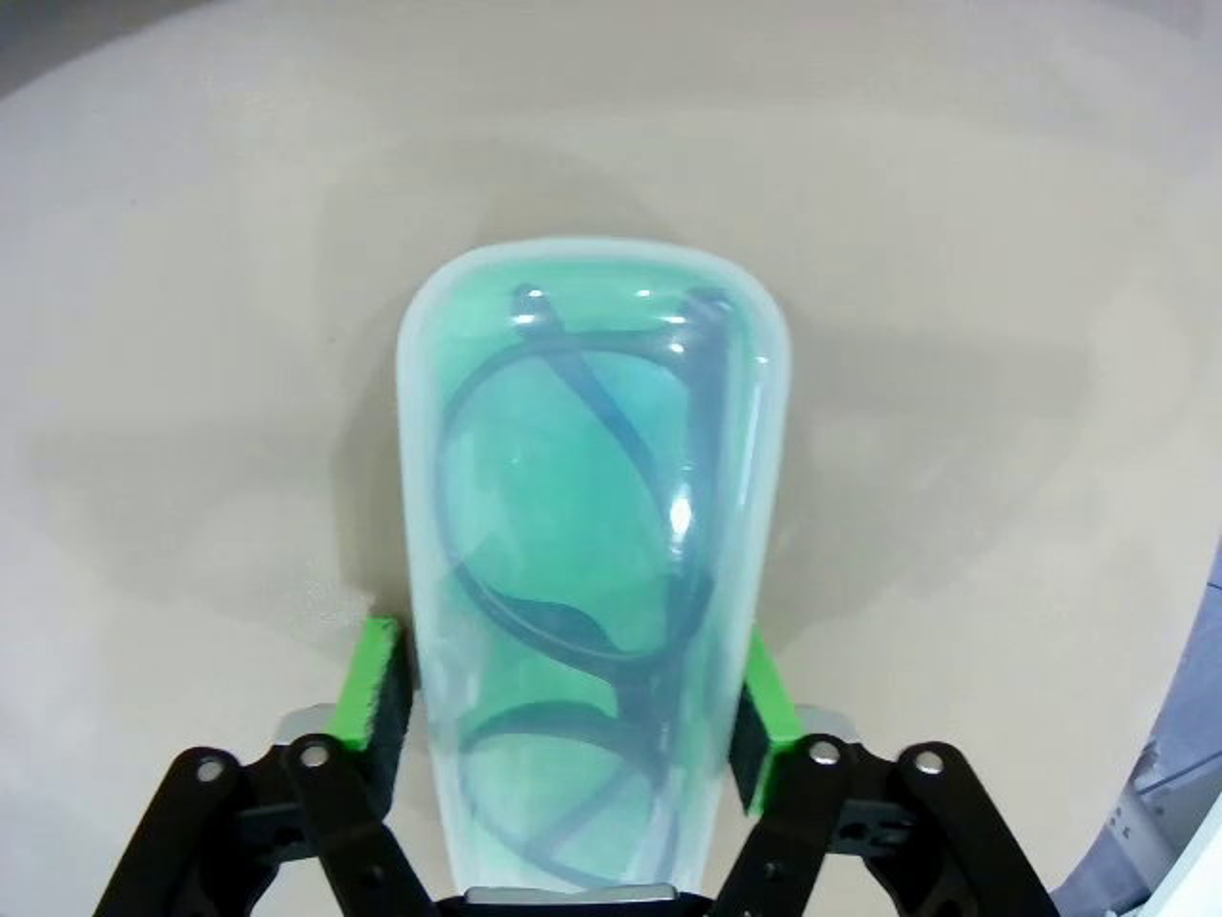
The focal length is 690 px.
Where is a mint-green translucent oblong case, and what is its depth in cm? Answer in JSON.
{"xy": [596, 383], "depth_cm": 11.1}
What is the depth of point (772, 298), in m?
0.12
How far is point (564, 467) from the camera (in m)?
0.11
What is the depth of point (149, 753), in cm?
16.1
